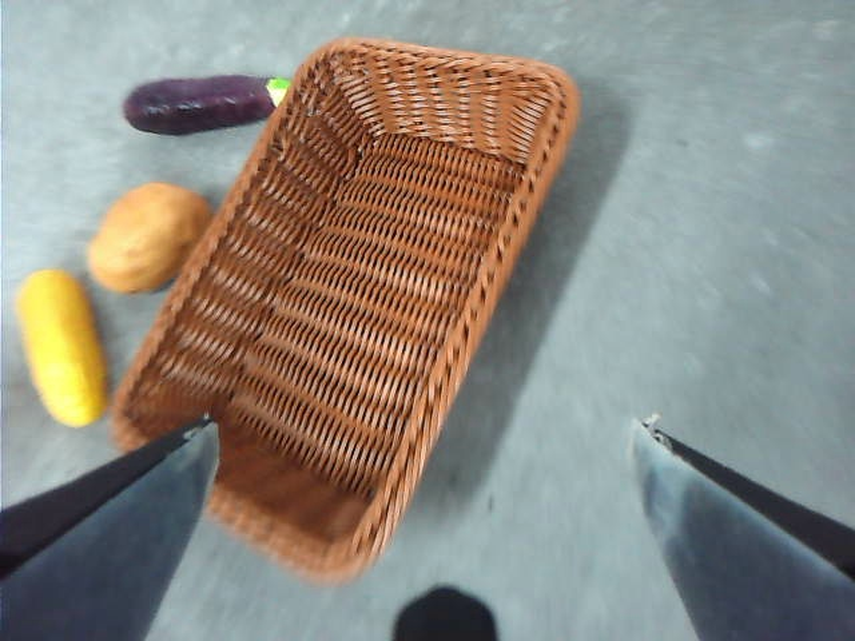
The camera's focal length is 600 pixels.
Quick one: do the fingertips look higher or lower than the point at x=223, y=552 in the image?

higher

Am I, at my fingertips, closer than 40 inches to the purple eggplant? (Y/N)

Y

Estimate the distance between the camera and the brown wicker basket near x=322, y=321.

14.6 inches

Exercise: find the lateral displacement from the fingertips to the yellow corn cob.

10.4 inches left

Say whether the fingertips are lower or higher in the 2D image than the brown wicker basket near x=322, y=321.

lower

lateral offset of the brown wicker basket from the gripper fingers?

2.8 inches left

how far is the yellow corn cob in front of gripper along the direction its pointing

10.9 inches

